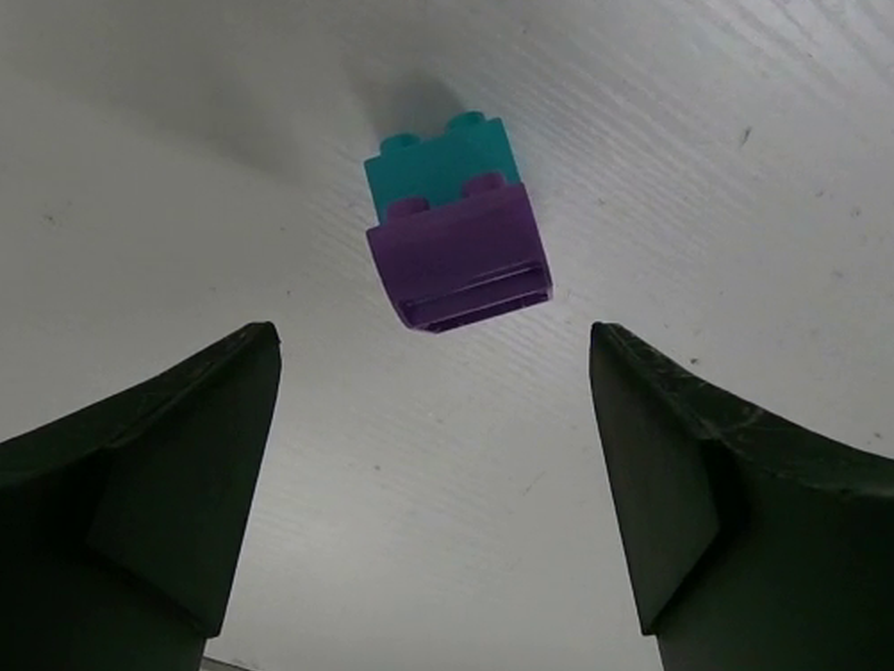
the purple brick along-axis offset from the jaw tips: 8 mm
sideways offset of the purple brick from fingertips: 8 mm right
